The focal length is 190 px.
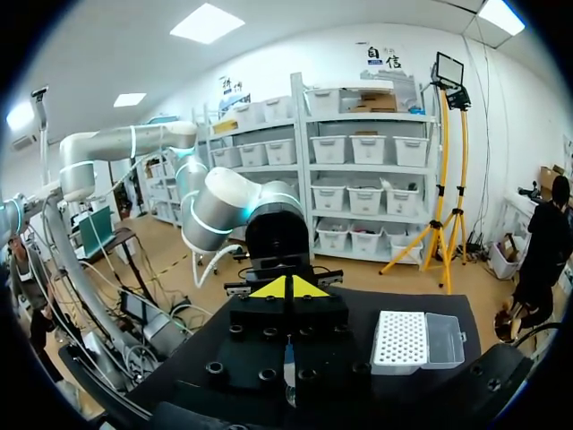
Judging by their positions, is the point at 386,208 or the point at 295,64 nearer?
the point at 386,208

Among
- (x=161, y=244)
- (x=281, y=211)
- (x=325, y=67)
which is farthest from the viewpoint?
(x=161, y=244)

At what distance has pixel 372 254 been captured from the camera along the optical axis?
163.5 centimetres

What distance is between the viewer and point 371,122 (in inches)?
62.91

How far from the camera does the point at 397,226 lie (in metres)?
1.687

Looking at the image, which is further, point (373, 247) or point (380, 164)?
point (373, 247)

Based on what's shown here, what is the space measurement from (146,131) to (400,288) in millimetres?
1869

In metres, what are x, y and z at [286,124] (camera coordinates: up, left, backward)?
(0.757, 0.028, -1.561)

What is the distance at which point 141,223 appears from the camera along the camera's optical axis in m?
3.481

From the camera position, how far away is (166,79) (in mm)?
2094

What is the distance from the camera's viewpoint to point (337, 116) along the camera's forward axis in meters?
1.335

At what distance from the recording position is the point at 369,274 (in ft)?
5.081

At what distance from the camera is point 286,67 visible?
1793 mm

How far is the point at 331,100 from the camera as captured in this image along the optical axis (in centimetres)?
133.1

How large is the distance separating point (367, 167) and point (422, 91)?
1.086 m

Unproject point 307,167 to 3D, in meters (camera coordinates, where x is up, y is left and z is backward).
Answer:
(0.365, -0.150, -1.598)

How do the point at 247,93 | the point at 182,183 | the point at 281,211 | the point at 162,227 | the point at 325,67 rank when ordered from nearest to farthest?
the point at 281,211 → the point at 182,183 → the point at 325,67 → the point at 247,93 → the point at 162,227

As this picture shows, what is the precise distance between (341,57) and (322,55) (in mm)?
221

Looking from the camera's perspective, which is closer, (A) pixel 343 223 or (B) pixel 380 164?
(B) pixel 380 164

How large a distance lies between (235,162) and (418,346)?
2.048m

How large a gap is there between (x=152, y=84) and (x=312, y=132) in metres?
3.016

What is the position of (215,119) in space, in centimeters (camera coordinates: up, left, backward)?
(122.5, 101.9, -223.0)

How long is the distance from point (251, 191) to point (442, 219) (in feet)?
6.951
